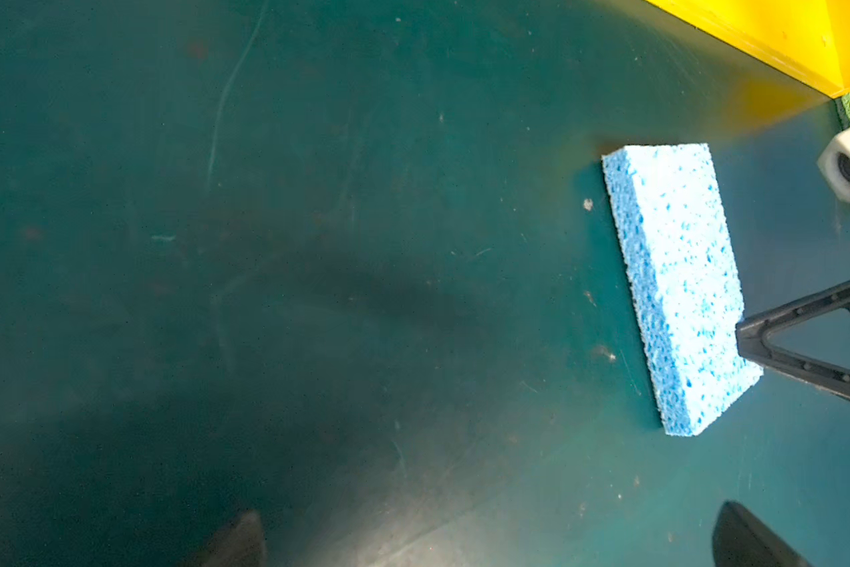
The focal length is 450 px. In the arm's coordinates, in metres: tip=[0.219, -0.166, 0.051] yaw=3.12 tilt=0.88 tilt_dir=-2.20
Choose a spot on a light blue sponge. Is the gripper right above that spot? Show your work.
Light blue sponge: at (664, 189)
Spot straight below the gripper: (396, 474)
Gap right in the picture ~ 0.116 m
Gap up in the picture ~ 0.100 m
Picture right, in the arm's axes = (cos(yaw), sin(yaw)) = (cos(3.12), sin(3.12)) = (-1.000, 0.022)
Picture up, in the arm's axes = (-sin(yaw), cos(yaw)) = (-0.022, -1.000)
Move = gap right * picture right + gap up * picture up = 0.116 * (-1.000, 0.022) + 0.100 * (-0.022, -1.000) = (-0.118, -0.097) m
Goal = tip + move = (0.219, -0.166) + (-0.118, -0.097) = (0.101, -0.263) m
Distance to move = sqrt((-0.118)**2 + (-0.097)**2) = 0.153 m
Lined up (within 0.02 m)? 0.153 >= 0.02, so no
